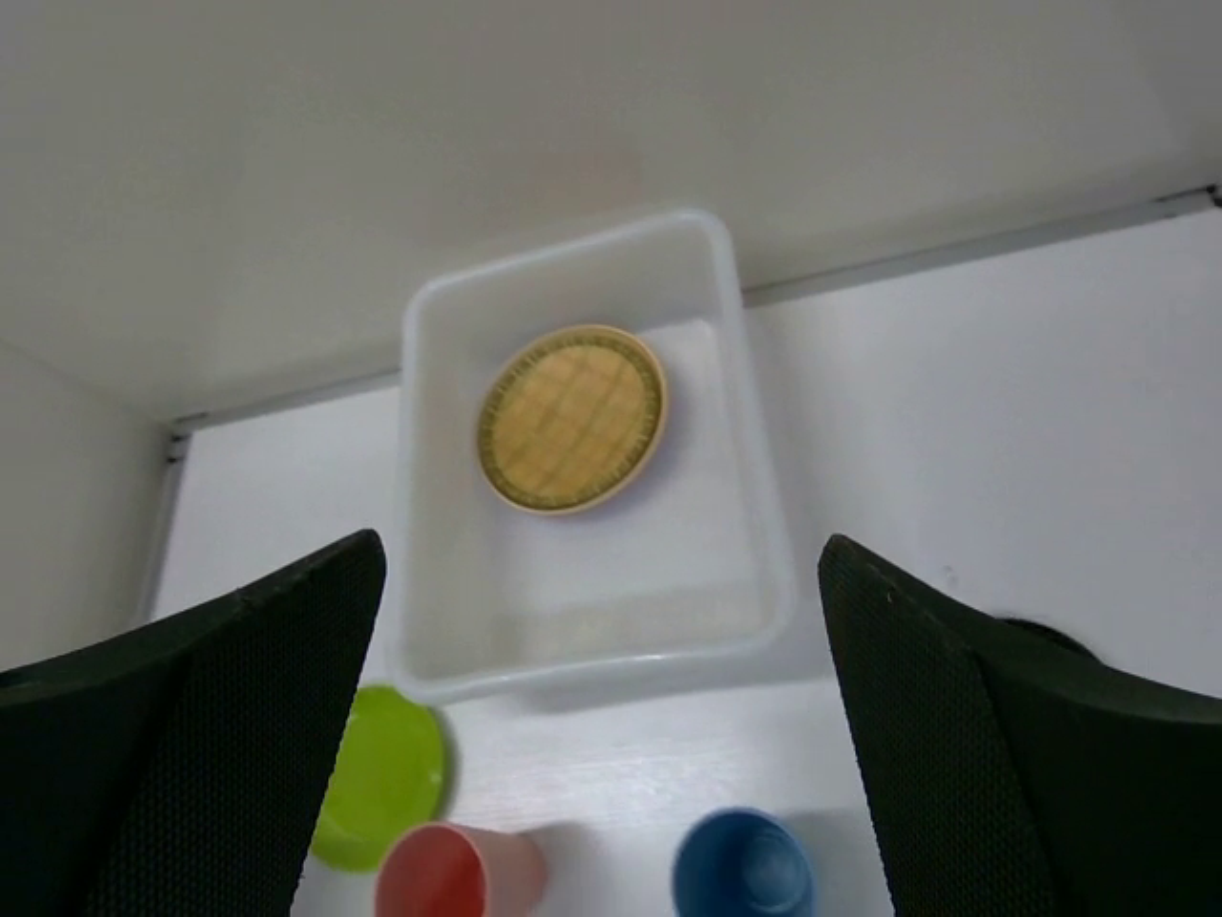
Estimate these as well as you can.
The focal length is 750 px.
farther of the blue cup and the lime green plate at 388,778 ... the lime green plate
width across the woven tan plate at 575,409 ... 19cm
estimated depth of the woven tan plate at 575,409 ... 72cm
